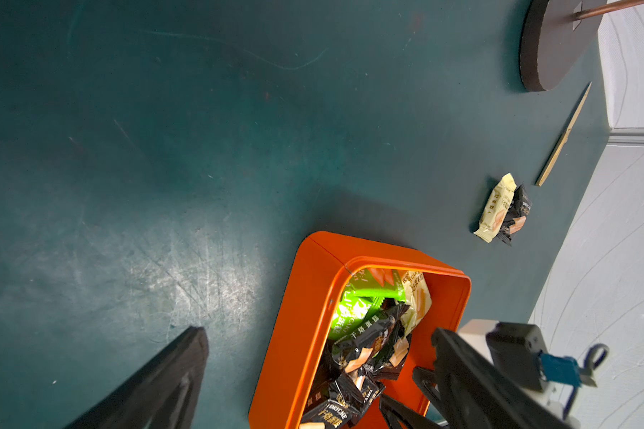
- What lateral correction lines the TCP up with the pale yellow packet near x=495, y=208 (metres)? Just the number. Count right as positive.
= +0.240
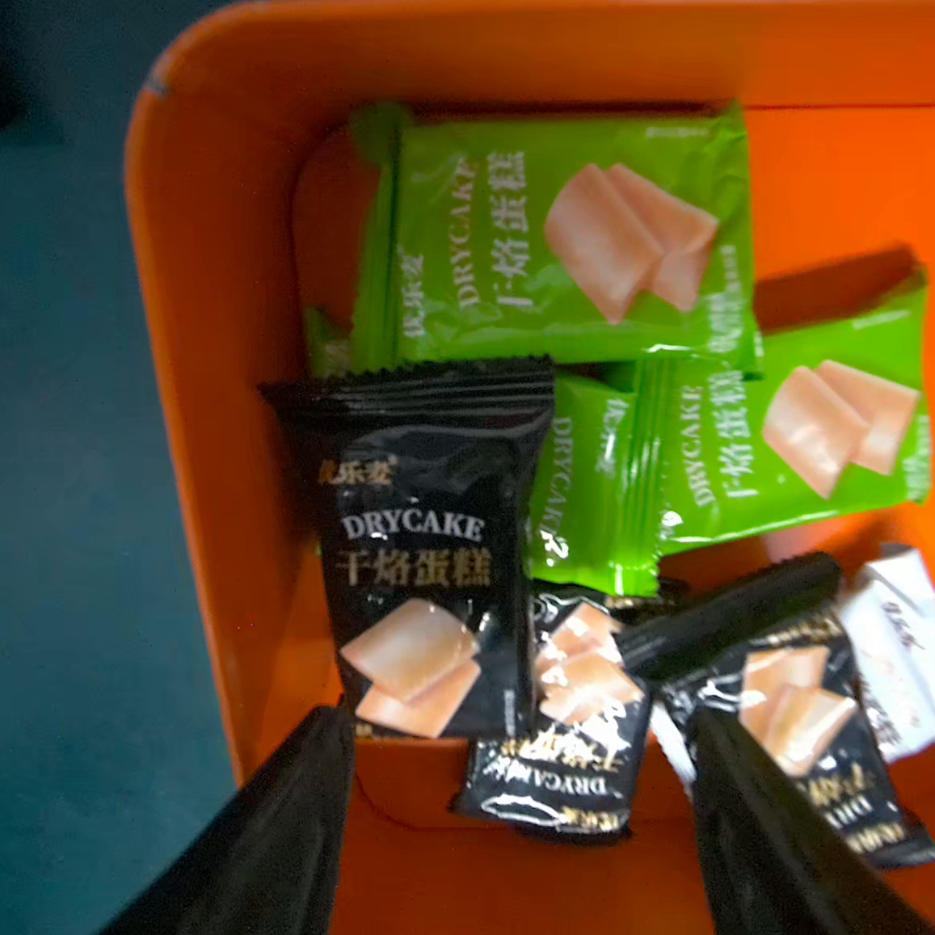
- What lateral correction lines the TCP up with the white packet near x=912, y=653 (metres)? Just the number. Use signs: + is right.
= +0.096
